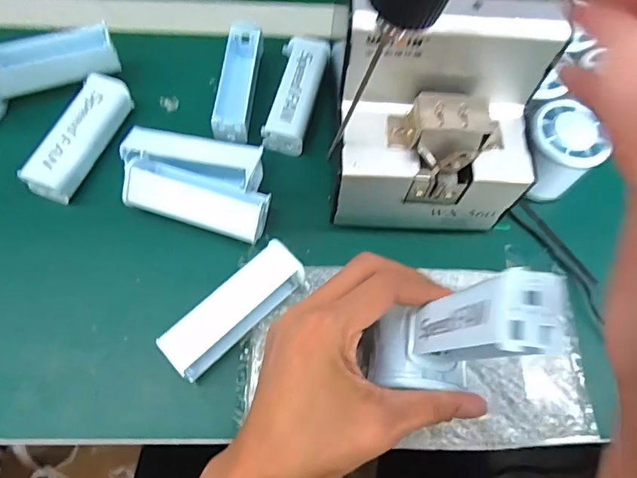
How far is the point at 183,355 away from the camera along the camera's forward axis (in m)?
0.291

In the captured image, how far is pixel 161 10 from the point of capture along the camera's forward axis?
0.853 metres

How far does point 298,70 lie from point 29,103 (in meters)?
0.232

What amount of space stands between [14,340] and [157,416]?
12.3 centimetres

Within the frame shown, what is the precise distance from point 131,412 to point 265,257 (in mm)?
129

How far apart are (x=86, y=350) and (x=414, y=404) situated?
217 mm

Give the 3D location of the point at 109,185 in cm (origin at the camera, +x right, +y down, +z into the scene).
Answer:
(-16.3, -4.2, 37.0)

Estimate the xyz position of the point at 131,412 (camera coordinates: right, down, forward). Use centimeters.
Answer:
(-11.8, 11.0, 29.9)

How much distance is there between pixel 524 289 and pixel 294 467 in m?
0.142

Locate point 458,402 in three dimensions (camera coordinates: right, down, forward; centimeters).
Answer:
(7.8, 9.0, 26.1)

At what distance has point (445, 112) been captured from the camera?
28.3 cm

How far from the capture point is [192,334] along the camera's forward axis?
0.980 ft

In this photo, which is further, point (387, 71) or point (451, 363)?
point (387, 71)

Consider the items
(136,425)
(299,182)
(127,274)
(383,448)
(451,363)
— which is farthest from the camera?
(299,182)

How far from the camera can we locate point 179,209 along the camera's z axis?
1.142ft

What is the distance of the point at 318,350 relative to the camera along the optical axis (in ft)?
0.785

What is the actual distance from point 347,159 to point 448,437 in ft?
0.618

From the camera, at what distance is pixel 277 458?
23.8 cm

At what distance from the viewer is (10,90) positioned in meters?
0.380

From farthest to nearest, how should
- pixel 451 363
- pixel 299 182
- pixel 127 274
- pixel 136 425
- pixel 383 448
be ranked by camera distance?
pixel 299 182, pixel 127 274, pixel 136 425, pixel 451 363, pixel 383 448

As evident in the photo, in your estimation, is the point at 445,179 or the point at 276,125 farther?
the point at 276,125

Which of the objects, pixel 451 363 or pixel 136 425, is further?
pixel 136 425

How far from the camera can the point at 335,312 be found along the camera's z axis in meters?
0.244
